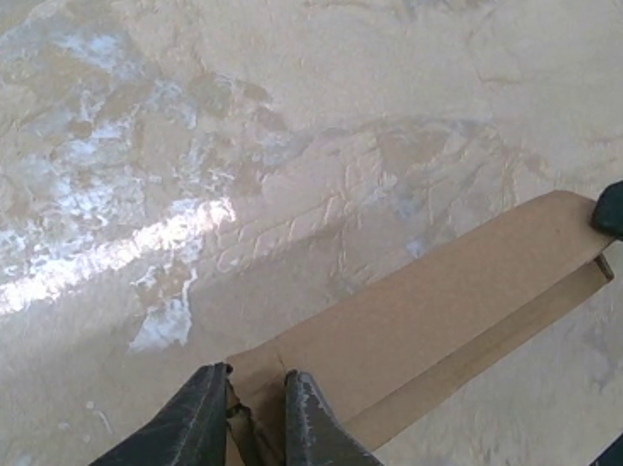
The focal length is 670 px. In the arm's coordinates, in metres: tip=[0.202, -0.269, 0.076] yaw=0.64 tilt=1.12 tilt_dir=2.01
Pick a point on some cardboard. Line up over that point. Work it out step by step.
Cardboard: pixel (392, 349)
Spot straight below the gripper: (254, 387)
Error right in the picture ≈ 0.034 m
Error up in the picture ≈ 0.009 m
Picture right, in the arm's axes = (cos(yaw), sin(yaw)) = (cos(0.64), sin(0.64)) = (0.802, 0.597)
Picture up, in the arm's axes = (-sin(yaw), cos(yaw)) = (-0.597, 0.802)
Move = error right * picture right + error up * picture up = 0.034 * (0.802, 0.597) + 0.009 * (-0.597, 0.802) = (0.022, 0.028) m
New position = tip + move = (0.202, -0.269) + (0.022, 0.028) = (0.224, -0.241) m
Distance to move = sqrt(0.022^2 + 0.028^2) = 0.036 m
Already lined up (within 0.02 m)? 0.036 >= 0.02, so no
